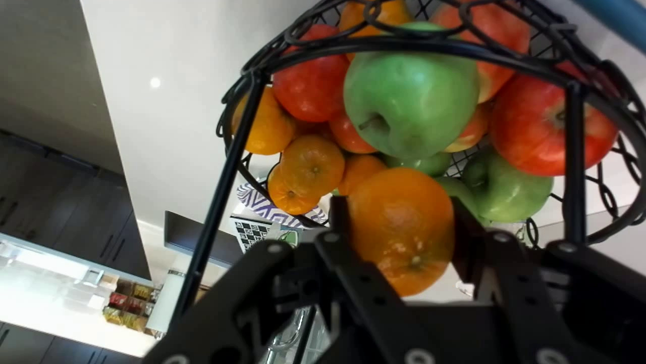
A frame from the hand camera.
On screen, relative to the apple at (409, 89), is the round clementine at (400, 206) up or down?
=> down
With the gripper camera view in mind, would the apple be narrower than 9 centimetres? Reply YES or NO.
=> YES
